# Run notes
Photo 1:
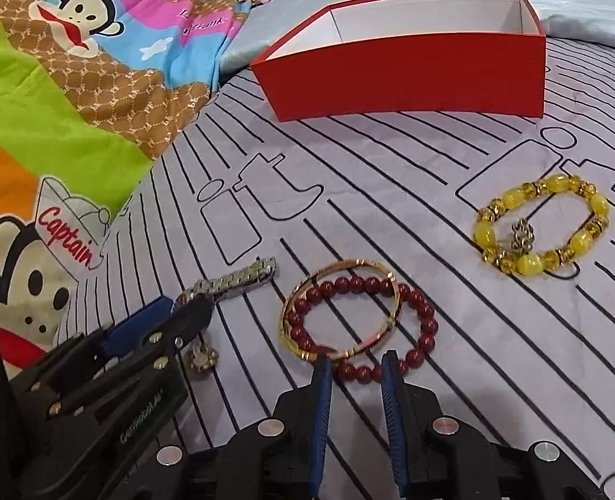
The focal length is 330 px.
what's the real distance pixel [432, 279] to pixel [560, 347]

Around 6.9 centimeters

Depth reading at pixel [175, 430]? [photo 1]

Around 15.7 centimeters

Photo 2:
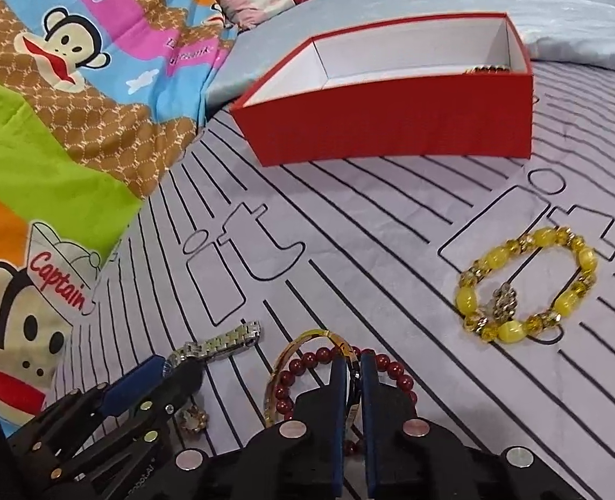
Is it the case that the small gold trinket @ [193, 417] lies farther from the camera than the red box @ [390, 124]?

No

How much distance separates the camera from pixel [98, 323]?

Around 27.2 centimeters

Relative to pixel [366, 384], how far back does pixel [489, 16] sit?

Around 14.5 centimeters

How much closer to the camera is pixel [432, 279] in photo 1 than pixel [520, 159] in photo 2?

4.0 centimeters

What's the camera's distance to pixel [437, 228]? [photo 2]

Around 18.2 centimeters

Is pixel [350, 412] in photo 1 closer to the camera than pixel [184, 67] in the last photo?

Yes

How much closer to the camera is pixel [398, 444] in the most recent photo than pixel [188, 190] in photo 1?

22.2 centimeters

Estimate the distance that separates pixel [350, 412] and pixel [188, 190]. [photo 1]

Around 24.0 centimeters

